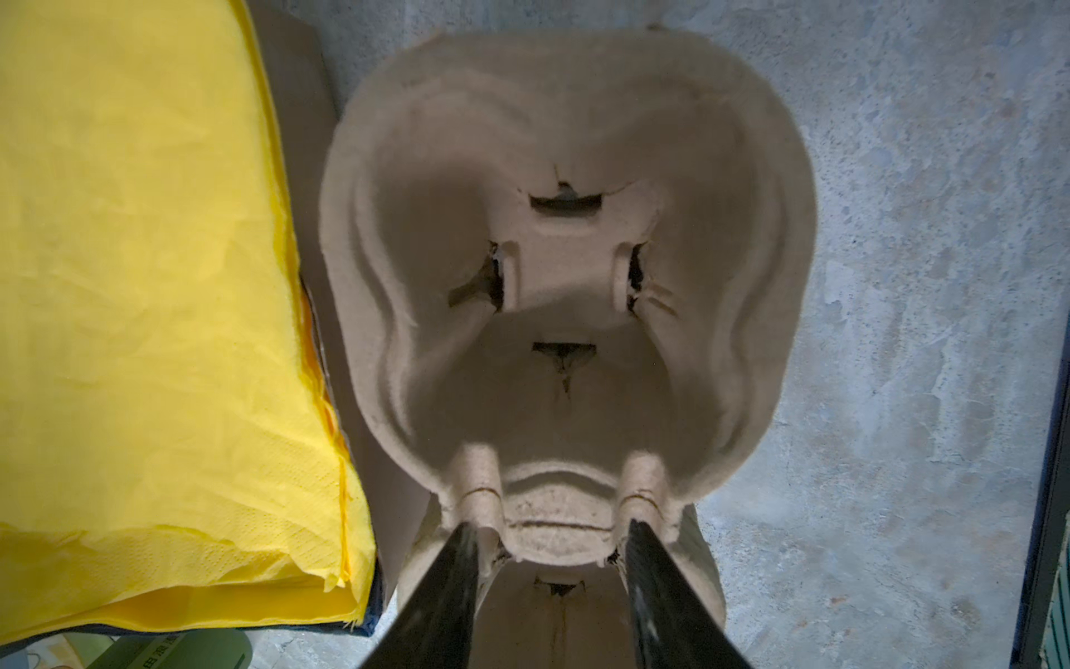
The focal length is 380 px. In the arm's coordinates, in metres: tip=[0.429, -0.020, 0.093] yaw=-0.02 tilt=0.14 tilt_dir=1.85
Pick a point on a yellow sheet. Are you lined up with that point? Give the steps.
Yellow sheet: at (184, 509)
Spot straight below the gripper: (547, 531)
Gap right in the image ~ -0.151 m
Gap up in the image ~ -0.037 m (measured parallel to the ground, though from here the point appears above the landing spot)
Image right, in the arm's axes = (cos(yaw), sin(yaw)) = (cos(-0.02), sin(-0.02)) = (1.000, -0.020)
Image up, in the arm's axes = (-sin(yaw), cos(yaw)) = (0.020, 1.000)
Move = gap right * image right + gap up * image up = -0.151 * (1.000, -0.020) + (-0.037) * (0.020, 1.000) = (-0.152, -0.034) m
Goal = tip + move = (0.429, -0.020) + (-0.152, -0.034) = (0.277, -0.054) m
Distance to move = sqrt((-0.152)**2 + (-0.034)**2) = 0.156 m
Lined up (within 0.02 m)? 0.156 >= 0.02, so no
